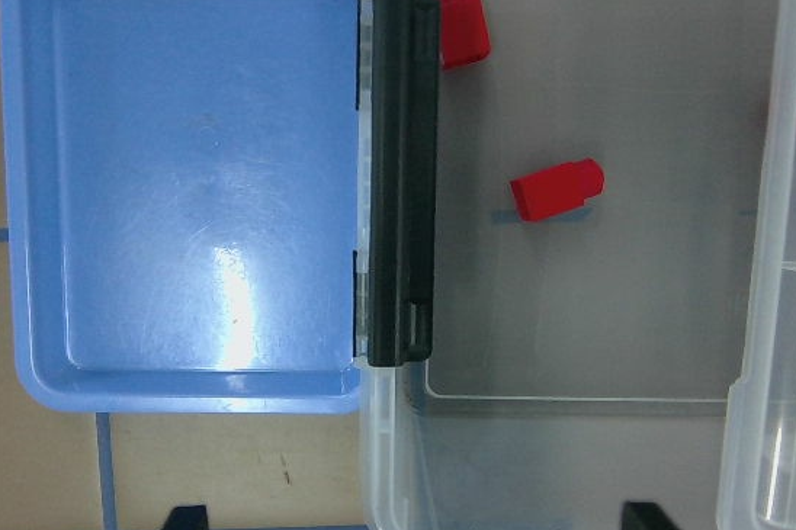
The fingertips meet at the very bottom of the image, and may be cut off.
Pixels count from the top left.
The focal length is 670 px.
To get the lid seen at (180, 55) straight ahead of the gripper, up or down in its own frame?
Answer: Up.
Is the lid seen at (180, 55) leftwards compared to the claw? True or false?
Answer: True.
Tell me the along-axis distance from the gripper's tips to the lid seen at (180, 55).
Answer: Approximately 33.8 cm.
